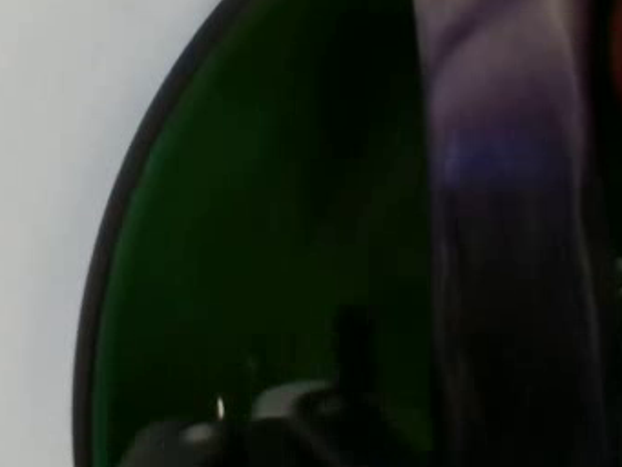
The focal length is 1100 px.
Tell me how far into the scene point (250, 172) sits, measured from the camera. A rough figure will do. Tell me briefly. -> The range from the camera to point (250, 172) is 203 mm.
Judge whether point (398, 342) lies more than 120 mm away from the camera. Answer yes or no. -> yes
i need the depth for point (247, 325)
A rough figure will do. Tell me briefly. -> Relative to the camera, point (247, 325) sits at a depth of 211 mm.
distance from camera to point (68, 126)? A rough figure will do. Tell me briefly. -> Point (68, 126) has a depth from the camera of 233 mm.
